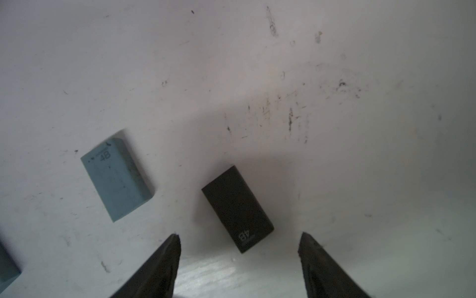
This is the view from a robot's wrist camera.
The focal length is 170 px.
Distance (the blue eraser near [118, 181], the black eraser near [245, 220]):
3.3 inches.
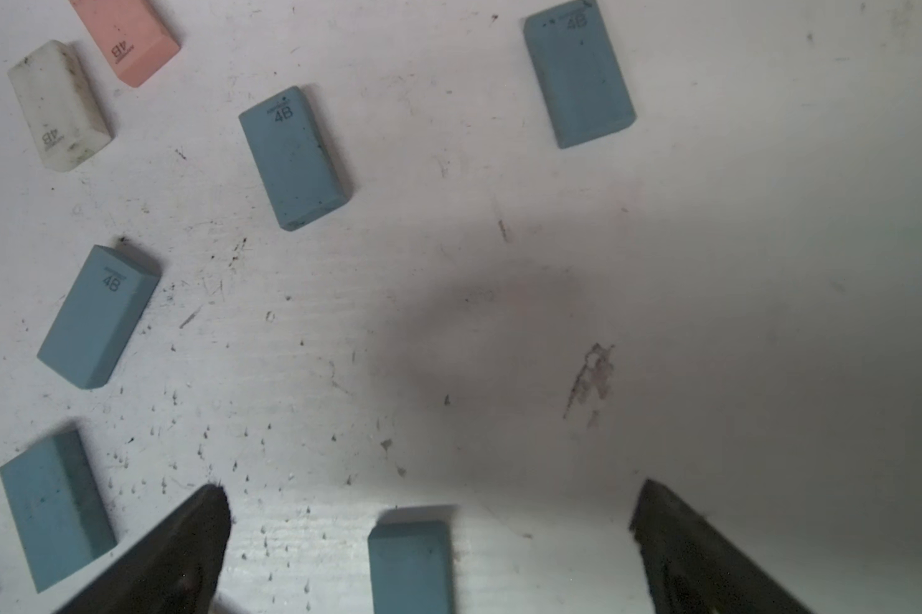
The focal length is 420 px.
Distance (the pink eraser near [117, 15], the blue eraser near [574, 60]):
7.0 inches.
